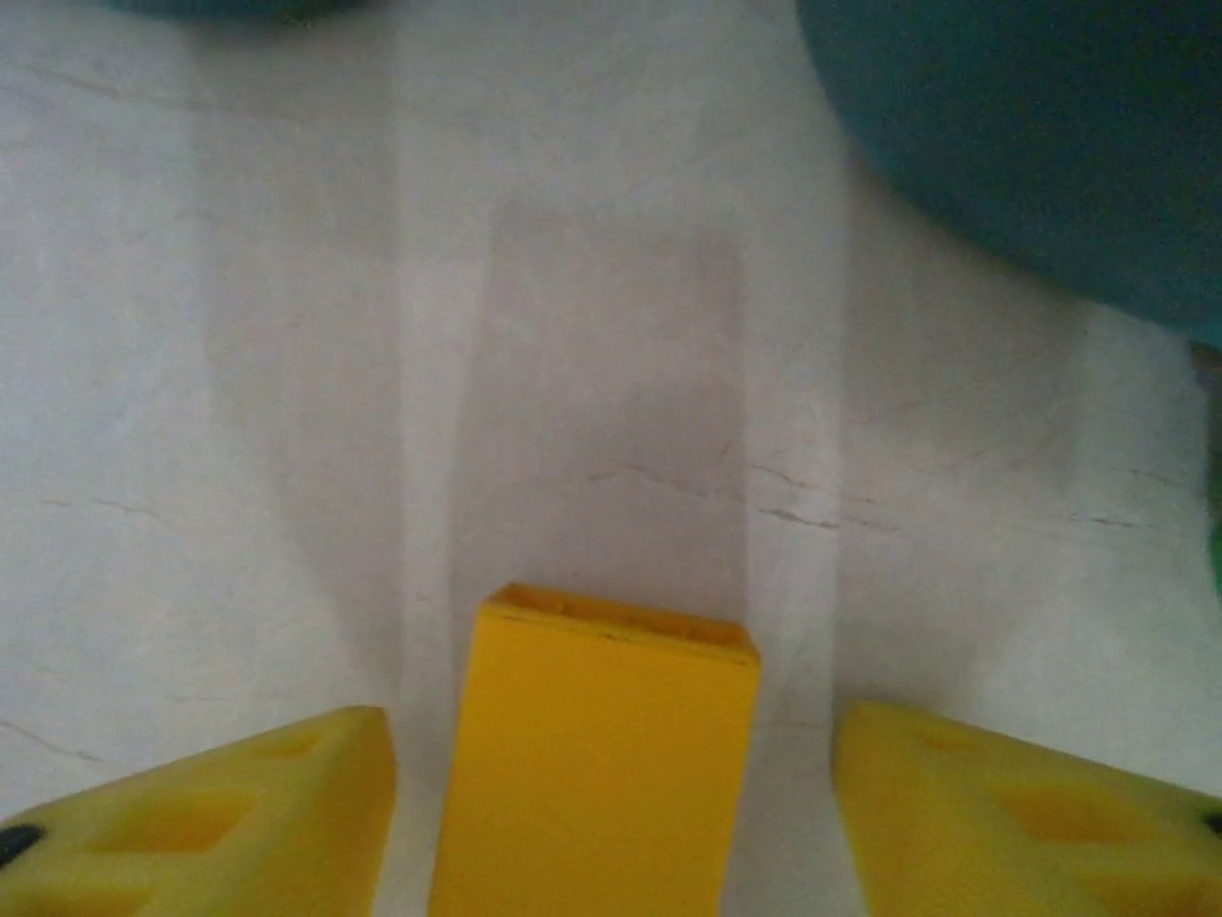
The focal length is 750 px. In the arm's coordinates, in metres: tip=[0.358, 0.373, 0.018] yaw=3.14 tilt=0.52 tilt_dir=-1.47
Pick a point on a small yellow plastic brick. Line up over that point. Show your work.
Small yellow plastic brick: pixel (598, 765)
Going straight down, the gripper lands at: (614, 744)
Gap right in the image ≈ -0.001 m
Gap up in the image ≈ 0.002 m
Image right, in the arm's axes = (cos(yaw), sin(yaw)) = (cos(3.14), sin(3.14)) = (-1.000, 0.002)
Image up, in the arm's axes = (-sin(yaw), cos(yaw)) = (-0.002, -1.000)
Move = gap right × image right + gap up × image up = -0.001 × (-1.000, 0.002) + 0.002 × (-0.002, -1.000) = (0.001, -0.002) m
Target = tip + move = (0.358, 0.373) + (0.001, -0.002) = (0.359, 0.371) m
Distance to move = √(0.001² + (-0.002)²) = 0.002 m
Already lined up (within 0.02 m)? 0.002 < 0.02, so yes
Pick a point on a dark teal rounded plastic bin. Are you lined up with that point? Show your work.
Dark teal rounded plastic bin: pixel (1032, 136)
Going straight down, the gripper lands at: (614, 744)
Gap right in the image ≈ 0.035 m
Gap up in the image ≈ 0.058 m
Image right, in the arm's axes = (cos(yaw), sin(yaw)) = (cos(3.14), sin(3.14)) = (-1.000, 0.002)
Image up, in the arm's axes = (-sin(yaw), cos(yaw)) = (-0.002, -1.000)
Move = gap right × image right + gap up × image up = 0.035 × (-1.000, 0.002) + 0.058 × (-0.002, -1.000) = (-0.035, -0.058) m
Target = tip + move = (0.358, 0.373) + (-0.035, -0.058) = (0.323, 0.315) m
Distance to move = √((-0.035)² + (-0.058)²) = 0.068 m
Lined up (within 0.02 m)? 0.068 ≥ 0.02, so no
